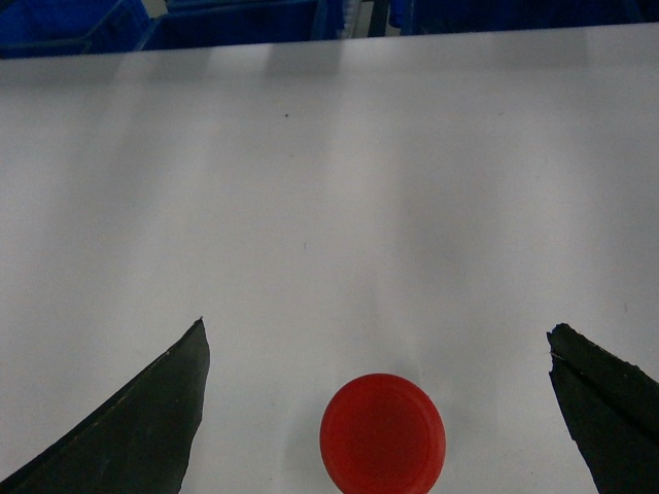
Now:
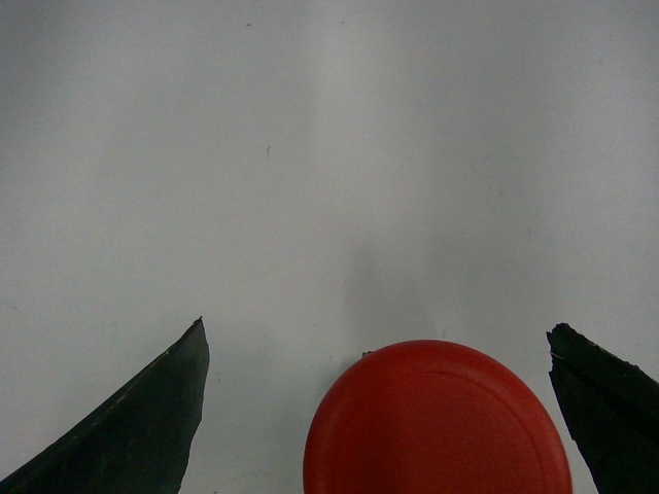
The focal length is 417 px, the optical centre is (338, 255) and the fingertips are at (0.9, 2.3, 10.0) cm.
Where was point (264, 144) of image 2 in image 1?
[301, 241]
